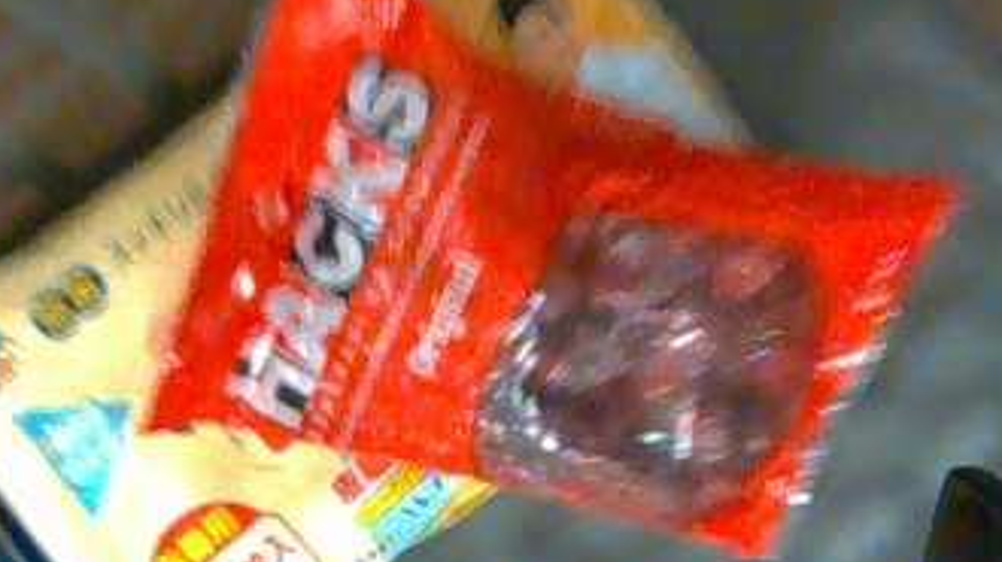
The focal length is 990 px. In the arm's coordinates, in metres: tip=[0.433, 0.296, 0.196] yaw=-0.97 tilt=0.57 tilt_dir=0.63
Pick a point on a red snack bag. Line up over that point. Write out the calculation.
Red snack bag: at (554, 302)
Going straight down, the gripper lands at: (457, 392)
Gap right in the image ~ 0.022 m
Gap up in the image ~ 0.021 m
Image right, in the arm's axes = (cos(yaw), sin(yaw)) = (cos(-0.97), sin(-0.97)) = (0.565, -0.825)
Image up, in the arm's axes = (-sin(yaw), cos(yaw)) = (0.825, 0.565)
Move = gap right * image right + gap up * image up = 0.022 * (0.565, -0.825) + 0.021 * (0.825, 0.565) = (0.030, -0.006) m
New position = tip + move = (0.433, 0.296) + (0.030, -0.006) = (0.463, 0.290) m
Distance to move = sqrt(0.030**2 + (-0.006)**2) = 0.031 m
Lined up to begin with (within 0.02 m)? 0.031 >= 0.02, so no
